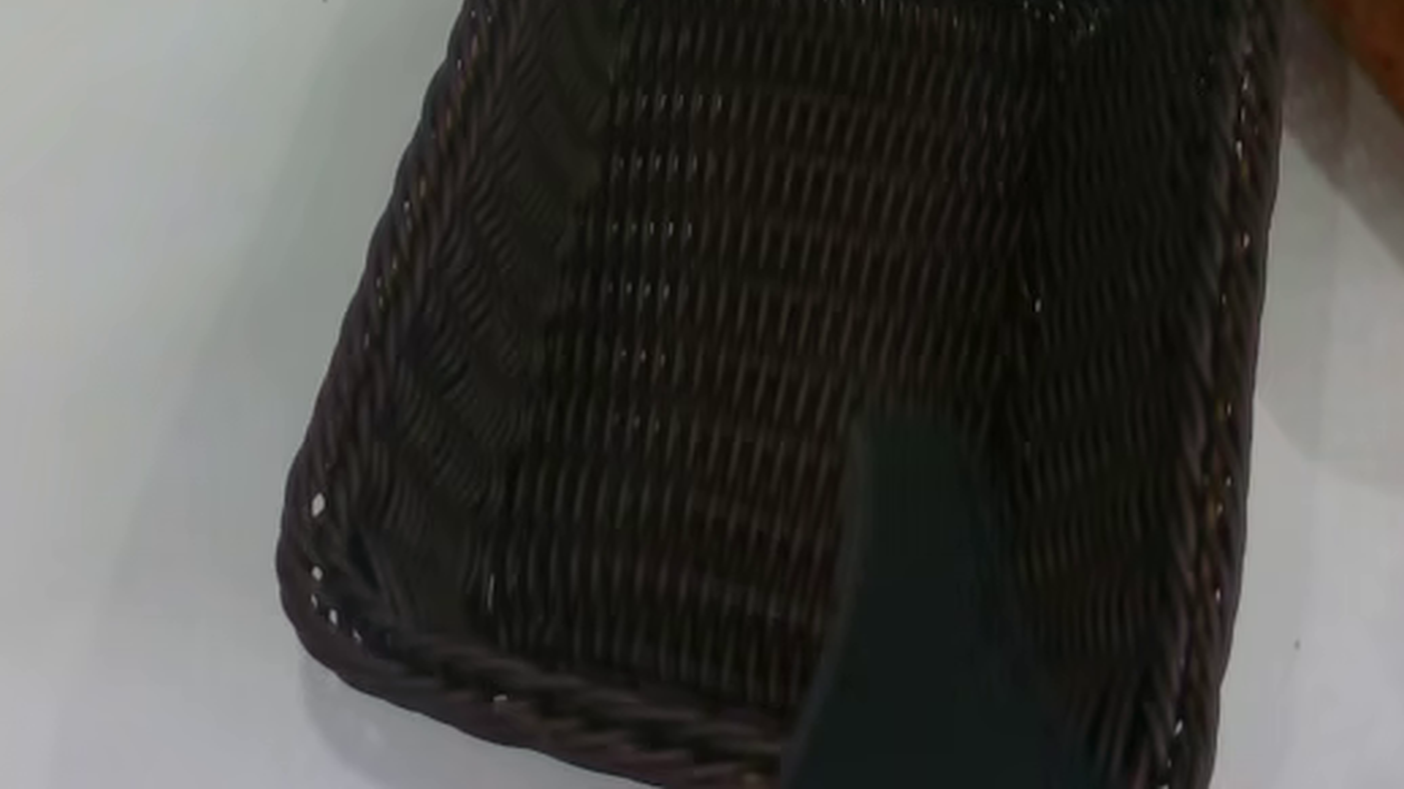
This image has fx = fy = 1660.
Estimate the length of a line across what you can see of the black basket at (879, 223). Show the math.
Real size ≈ 20.4 cm
Edge pixels: (400, 173), (1262, 309)
Size in the image = √((1262 - 400)² + (309 - 173)²) = 873 px
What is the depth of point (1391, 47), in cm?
50.0
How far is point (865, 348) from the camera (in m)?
0.474
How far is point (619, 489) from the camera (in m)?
0.453
